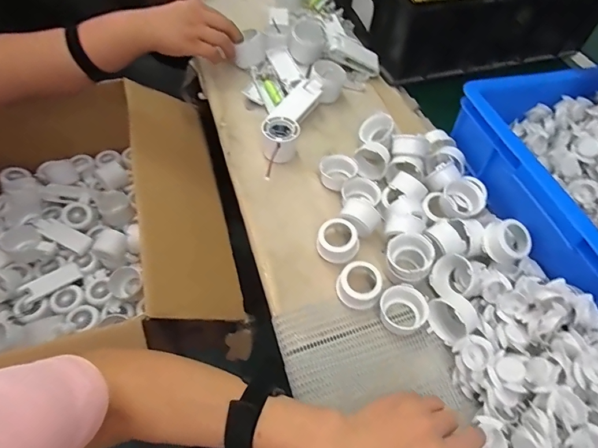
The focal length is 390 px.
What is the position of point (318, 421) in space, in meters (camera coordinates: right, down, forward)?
(0.016, 0.157, 0.305)

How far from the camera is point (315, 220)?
52.2 centimetres

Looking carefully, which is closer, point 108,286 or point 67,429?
point 67,429

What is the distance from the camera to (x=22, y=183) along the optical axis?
845 millimetres

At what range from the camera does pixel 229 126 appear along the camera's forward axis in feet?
2.022

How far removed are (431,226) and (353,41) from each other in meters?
0.403

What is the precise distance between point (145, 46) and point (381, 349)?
0.562 meters

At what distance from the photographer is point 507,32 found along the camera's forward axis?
0.691 meters

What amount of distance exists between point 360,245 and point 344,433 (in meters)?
0.241

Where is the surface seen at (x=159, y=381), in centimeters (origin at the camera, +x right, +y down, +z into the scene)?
(-11.3, 13.0, 32.5)

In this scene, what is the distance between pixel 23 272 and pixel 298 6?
768 mm

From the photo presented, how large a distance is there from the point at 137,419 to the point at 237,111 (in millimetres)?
475

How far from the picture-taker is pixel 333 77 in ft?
2.092

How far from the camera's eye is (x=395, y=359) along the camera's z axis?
0.420 m

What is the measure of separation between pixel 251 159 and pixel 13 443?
42.4cm

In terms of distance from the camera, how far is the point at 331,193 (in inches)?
21.65

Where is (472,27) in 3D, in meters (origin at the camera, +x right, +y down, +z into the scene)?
(0.302, -0.342, 0.651)

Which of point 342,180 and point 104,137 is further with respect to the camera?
point 104,137

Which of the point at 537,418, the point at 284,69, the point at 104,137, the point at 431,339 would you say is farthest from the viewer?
the point at 104,137

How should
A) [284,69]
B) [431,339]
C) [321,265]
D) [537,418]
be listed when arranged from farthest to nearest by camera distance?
1. [284,69]
2. [321,265]
3. [431,339]
4. [537,418]

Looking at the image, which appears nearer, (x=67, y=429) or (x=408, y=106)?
(x=67, y=429)

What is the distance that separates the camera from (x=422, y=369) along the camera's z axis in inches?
16.32

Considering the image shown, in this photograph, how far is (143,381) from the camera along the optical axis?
1.051 ft
